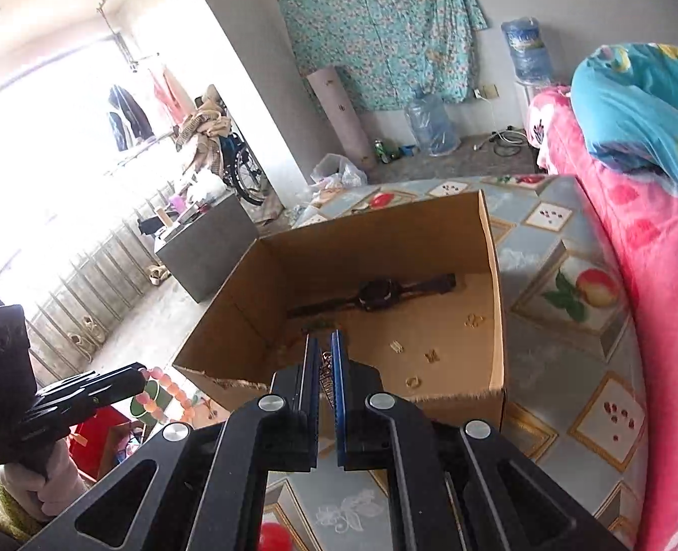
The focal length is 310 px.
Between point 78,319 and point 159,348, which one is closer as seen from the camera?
point 159,348

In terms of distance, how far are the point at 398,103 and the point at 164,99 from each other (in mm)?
1834

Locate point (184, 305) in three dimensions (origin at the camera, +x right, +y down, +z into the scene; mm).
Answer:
(-948, 190, 1727)

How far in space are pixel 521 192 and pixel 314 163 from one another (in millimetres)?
1763

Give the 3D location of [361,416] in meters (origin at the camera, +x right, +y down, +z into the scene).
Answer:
(0.006, 0.037, 0.076)

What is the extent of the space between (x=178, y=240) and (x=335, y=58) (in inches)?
62.74

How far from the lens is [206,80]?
2.026 metres

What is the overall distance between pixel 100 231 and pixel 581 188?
109.57 inches

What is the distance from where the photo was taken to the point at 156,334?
5.310 feet

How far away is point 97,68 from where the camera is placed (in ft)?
5.307

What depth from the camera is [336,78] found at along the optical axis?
1.767 m

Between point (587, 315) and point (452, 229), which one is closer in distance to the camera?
point (587, 315)

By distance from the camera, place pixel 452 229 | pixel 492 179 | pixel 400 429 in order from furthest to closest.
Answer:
pixel 492 179
pixel 452 229
pixel 400 429

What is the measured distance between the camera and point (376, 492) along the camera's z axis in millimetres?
215

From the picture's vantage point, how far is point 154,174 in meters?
2.316

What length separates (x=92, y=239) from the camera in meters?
1.869

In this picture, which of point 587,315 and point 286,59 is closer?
point 587,315

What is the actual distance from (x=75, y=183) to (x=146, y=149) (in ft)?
2.420

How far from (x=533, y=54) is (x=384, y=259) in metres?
1.775

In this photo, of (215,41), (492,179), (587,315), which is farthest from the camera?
(215,41)

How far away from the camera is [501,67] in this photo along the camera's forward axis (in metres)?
1.425

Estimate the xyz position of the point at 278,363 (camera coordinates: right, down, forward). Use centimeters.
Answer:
(-7.7, 11.3, 38.0)

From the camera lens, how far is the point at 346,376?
0.298ft
